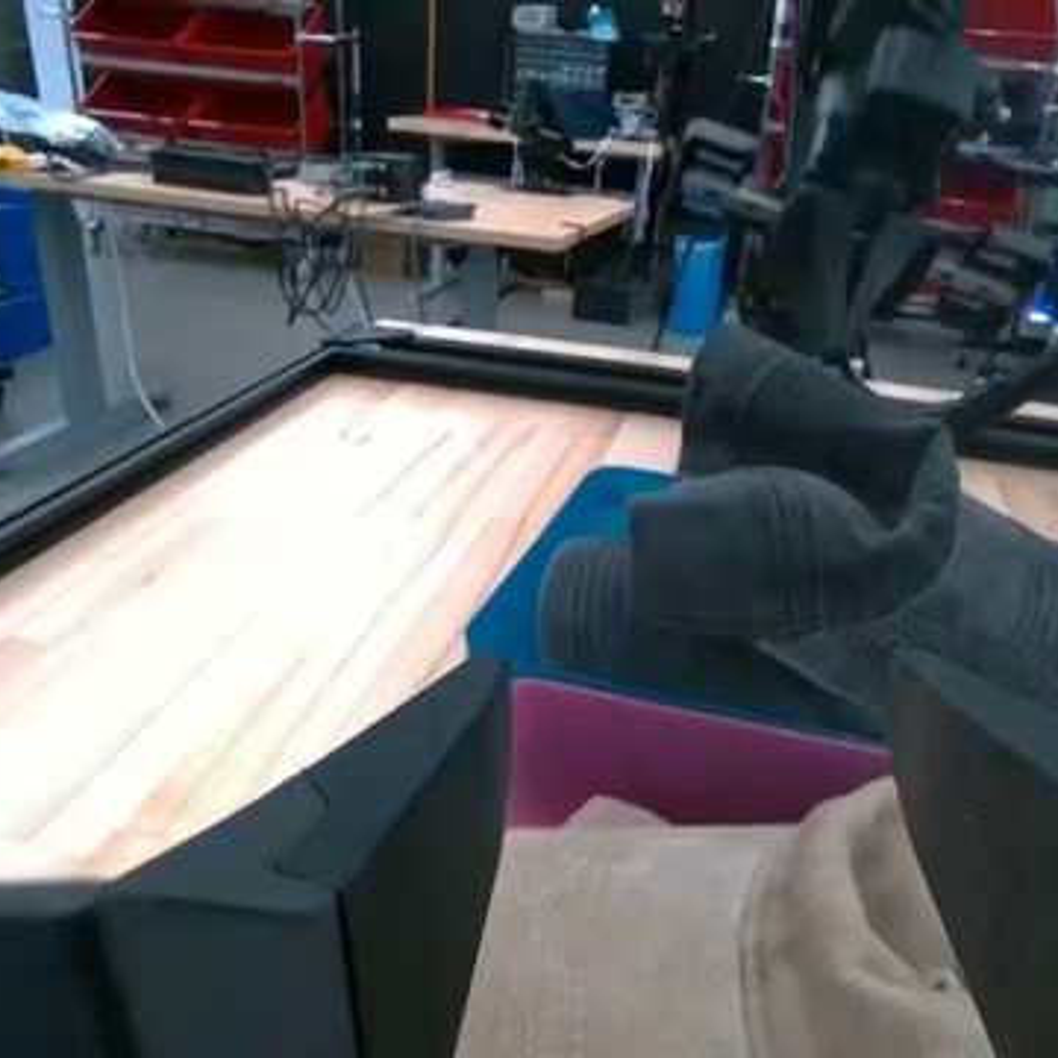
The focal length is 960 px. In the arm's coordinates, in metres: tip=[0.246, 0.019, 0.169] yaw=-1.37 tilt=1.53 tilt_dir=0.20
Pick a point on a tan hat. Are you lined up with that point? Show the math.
Tan hat: pixel (759, 927)
Spot straight below the gripper: below the image
Offset right in the image ≈ 0.036 m
Offset up in the image ≈ 0.085 m
Image right, in the arm's axes = (cos(yaw), sin(yaw)) = (cos(-1.37), sin(-1.37)) = (0.199, -0.980)
Image up, in the arm's axes = (-sin(yaw), cos(yaw)) = (0.980, 0.199)
Move = offset right · image right + offset up · image up = 0.036 · (0.199, -0.980) + 0.085 · (0.980, 0.199) = (0.090, -0.018) m
Target = tip + move = (0.246, 0.019) + (0.090, -0.018) = (0.336, 0.001) m
Length of the move = √(0.090² + (-0.018)²) = 0.092 m
Lined up (within 0.02 m)? 0.092 ≥ 0.02, so no
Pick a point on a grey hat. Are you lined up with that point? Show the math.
Grey hat: pixel (818, 574)
Spot straight below the gripper: below the image
Offset right in the image ≈ 0.070 m
Offset up in the image ≈ 0.225 m
Image right, in the arm's axes = (cos(yaw), sin(yaw)) = (cos(-1.37), sin(-1.37)) = (0.199, -0.980)
Image up, in the arm's axes = (-sin(yaw), cos(yaw)) = (0.980, 0.199)
Move = offset right · image right + offset up · image up = 0.070 · (0.199, -0.980) + 0.225 · (0.980, 0.199) = (0.234, -0.024) m
Target = tip + move = (0.246, 0.019) + (0.234, -0.024) = (0.480, -0.005) m
Length of the move = √(0.234² + (-0.024)²) = 0.235 m
Lined up (within 0.02 m)? 0.235 ≥ 0.02, so no
